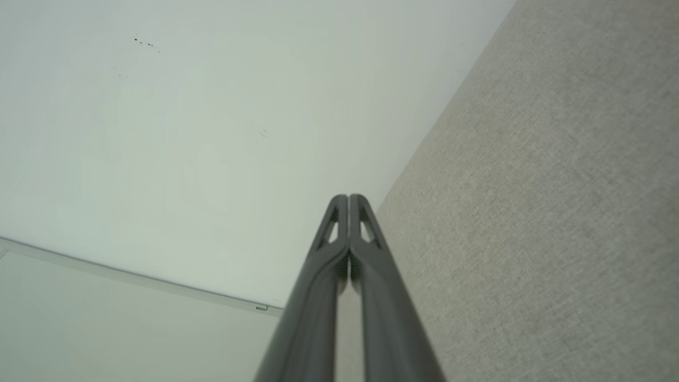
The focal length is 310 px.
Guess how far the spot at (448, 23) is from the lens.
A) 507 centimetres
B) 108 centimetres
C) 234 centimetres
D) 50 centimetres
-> D) 50 centimetres
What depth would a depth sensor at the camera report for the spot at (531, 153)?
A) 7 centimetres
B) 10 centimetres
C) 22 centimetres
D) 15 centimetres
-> C) 22 centimetres
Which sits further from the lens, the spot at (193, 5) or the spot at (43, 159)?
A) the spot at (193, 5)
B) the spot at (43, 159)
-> B) the spot at (43, 159)
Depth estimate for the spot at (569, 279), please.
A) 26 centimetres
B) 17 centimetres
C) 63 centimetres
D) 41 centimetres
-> B) 17 centimetres
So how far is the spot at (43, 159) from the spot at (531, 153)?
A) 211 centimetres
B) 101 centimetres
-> B) 101 centimetres
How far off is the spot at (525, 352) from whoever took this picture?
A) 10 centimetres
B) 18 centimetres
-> B) 18 centimetres
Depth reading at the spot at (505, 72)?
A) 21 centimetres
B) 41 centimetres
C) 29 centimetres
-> C) 29 centimetres
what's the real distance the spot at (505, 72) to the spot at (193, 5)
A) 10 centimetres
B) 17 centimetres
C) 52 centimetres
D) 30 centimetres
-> C) 52 centimetres
